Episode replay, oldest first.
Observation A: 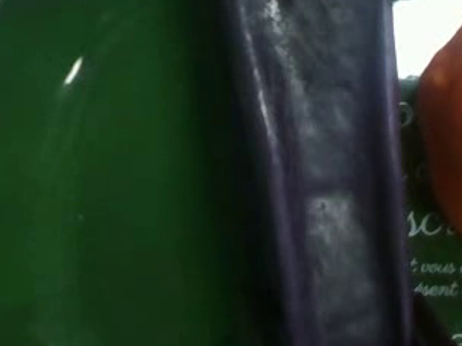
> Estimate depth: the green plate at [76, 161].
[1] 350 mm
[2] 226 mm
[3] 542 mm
[2] 226 mm
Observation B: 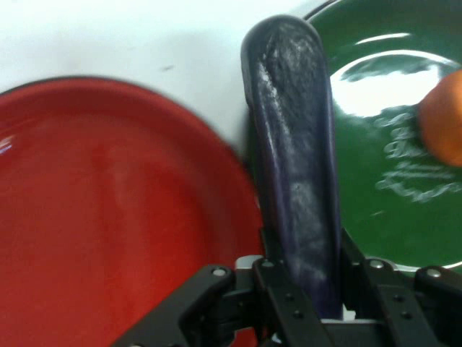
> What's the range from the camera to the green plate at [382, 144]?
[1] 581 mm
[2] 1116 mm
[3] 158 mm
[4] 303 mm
[4] 303 mm
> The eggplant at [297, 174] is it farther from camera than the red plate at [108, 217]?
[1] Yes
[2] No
[2] No
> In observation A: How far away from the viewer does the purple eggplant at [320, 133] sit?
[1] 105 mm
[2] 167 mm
[2] 167 mm
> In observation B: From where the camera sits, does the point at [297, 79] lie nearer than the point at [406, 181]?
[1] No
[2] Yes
[2] Yes
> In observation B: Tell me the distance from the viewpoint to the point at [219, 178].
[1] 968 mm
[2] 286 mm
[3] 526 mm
[2] 286 mm
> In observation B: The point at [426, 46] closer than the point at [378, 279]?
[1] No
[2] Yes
[1] No
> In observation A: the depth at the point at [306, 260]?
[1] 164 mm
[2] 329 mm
[1] 164 mm
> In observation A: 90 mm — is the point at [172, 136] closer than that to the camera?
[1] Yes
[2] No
[2] No
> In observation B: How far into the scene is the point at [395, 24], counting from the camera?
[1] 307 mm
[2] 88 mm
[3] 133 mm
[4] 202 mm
[1] 307 mm
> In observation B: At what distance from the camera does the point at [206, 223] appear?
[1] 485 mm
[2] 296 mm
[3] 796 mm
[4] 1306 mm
[2] 296 mm
